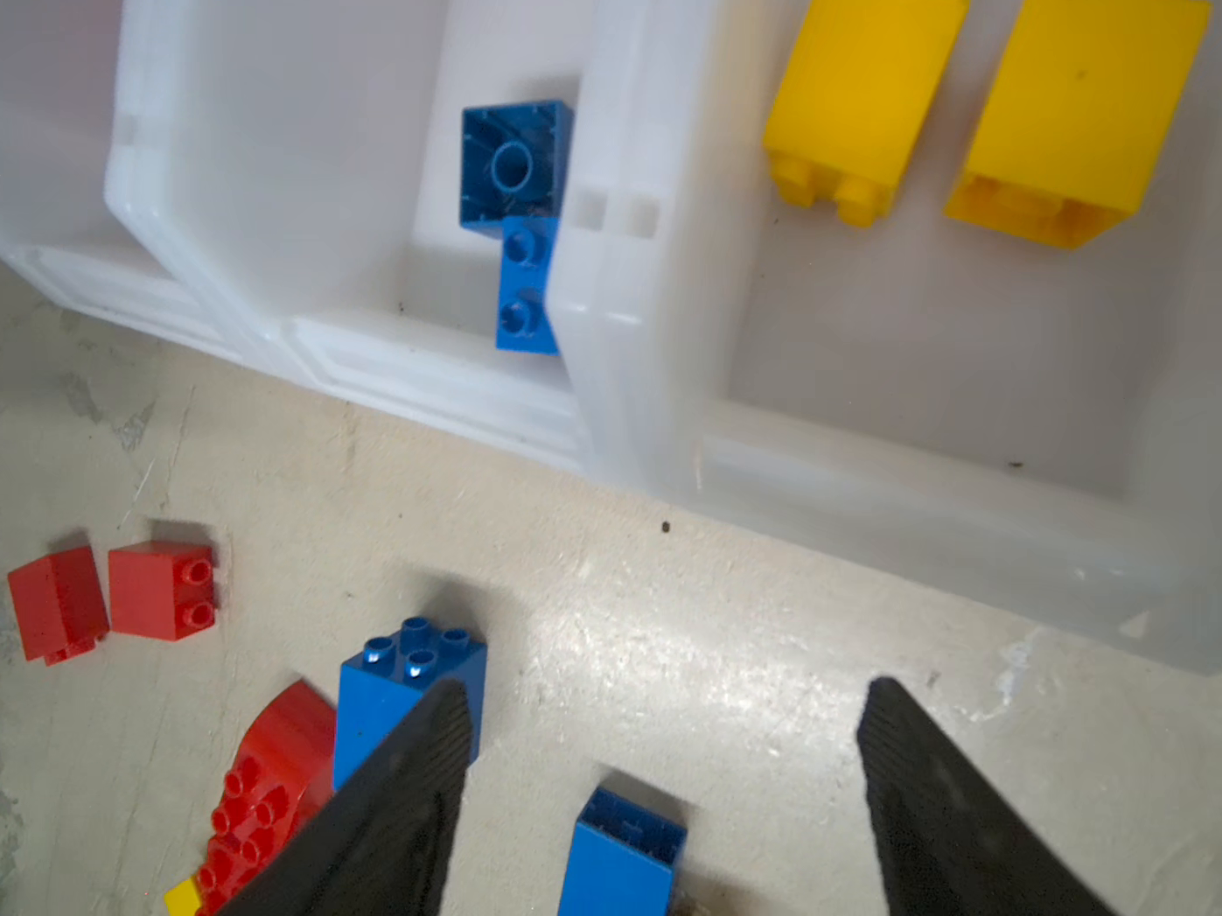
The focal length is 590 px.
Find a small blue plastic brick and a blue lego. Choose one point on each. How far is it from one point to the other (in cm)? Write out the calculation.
Small blue plastic brick: at (625, 844), depth: about 17.5 cm
Blue lego: at (527, 250), depth: about 14.9 cm
Offset in the image plane: about 16.1 cm
Depth offset = 17.5 - 14.9 = 2.6 cm
Total distance = sqrt(offset in the image plane^2 + depth offset^2) = sqrt(16.1^2 + 2.6^2) = 16.3 cm
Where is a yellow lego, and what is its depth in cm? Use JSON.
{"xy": [1092, 75], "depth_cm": 11.4}
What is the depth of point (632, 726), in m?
0.188
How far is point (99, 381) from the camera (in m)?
0.267
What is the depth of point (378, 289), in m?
0.197
